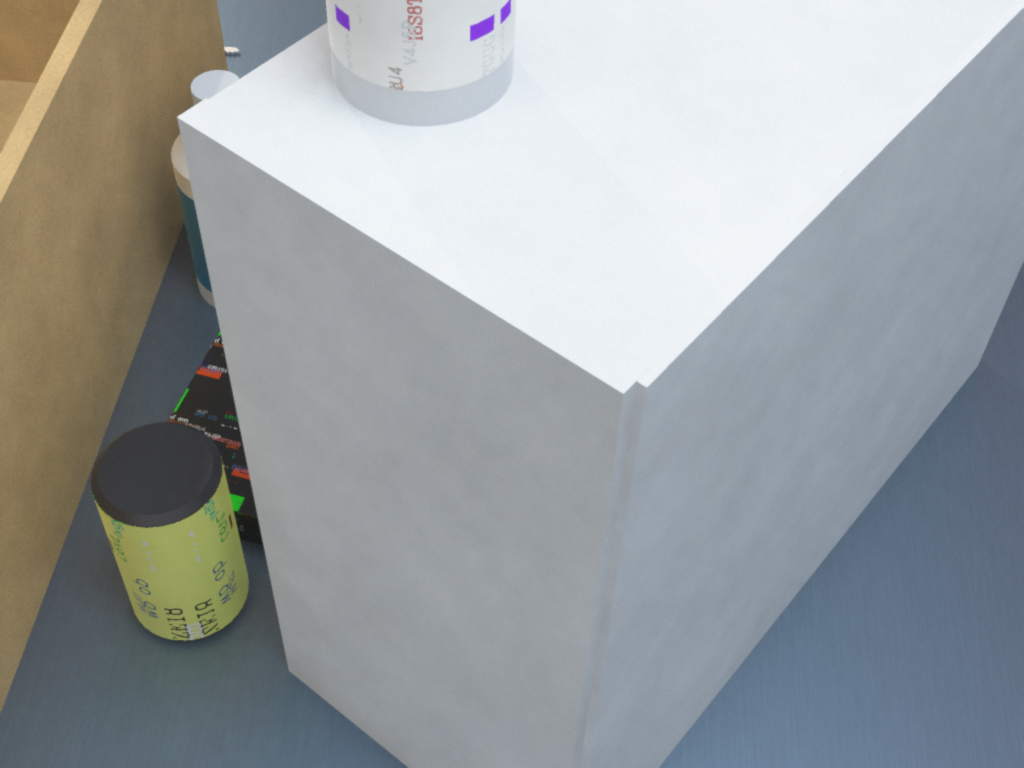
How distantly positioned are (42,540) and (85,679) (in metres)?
0.083

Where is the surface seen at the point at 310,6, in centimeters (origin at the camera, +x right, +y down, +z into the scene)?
(-16.9, -31.7, 116.4)

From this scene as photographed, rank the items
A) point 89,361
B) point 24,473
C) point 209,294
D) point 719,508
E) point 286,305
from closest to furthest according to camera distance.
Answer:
1. point 286,305
2. point 719,508
3. point 24,473
4. point 89,361
5. point 209,294

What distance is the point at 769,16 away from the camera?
1.694 feet

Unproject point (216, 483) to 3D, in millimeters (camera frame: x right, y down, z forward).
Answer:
(-150, 50, 703)

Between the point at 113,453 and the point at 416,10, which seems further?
the point at 113,453

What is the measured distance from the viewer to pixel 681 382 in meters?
0.424

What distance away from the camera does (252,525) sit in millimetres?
806

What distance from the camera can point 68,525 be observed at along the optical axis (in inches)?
32.39

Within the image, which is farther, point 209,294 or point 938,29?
point 209,294

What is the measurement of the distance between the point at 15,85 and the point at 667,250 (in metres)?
0.803

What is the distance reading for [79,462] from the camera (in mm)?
831

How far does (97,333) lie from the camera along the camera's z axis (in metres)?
0.840

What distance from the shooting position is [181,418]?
84.3 cm

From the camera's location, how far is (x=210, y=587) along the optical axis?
2.443 ft

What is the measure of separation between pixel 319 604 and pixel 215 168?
267 mm

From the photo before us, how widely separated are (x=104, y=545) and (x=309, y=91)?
425mm
